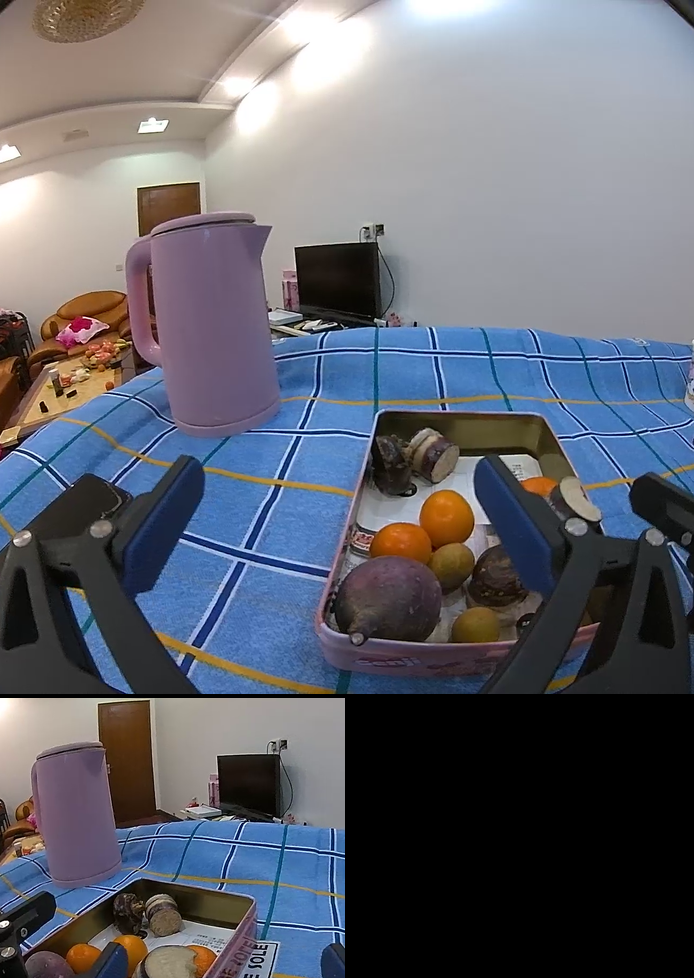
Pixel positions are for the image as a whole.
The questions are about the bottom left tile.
Relative to the camera, is the large purple fruit at (48, 973) farther off than the lilac electric kettle at (77, 815)?
A) No
B) Yes
A)
Of point (219, 825) and point (186, 901), which one is farther from the camera?
A) point (186, 901)
B) point (219, 825)
B)
Which has the larger depth value, point (22, 916) or point (218, 784)?
A) point (22, 916)
B) point (218, 784)
B)
Depth estimate for point (74, 766), please.
A) 39.3 cm
B) 184.3 cm
C) 85.2 cm
A)
Point (6, 835) or point (196, 959), which one's closer?
A) point (6, 835)
B) point (196, 959)
B)
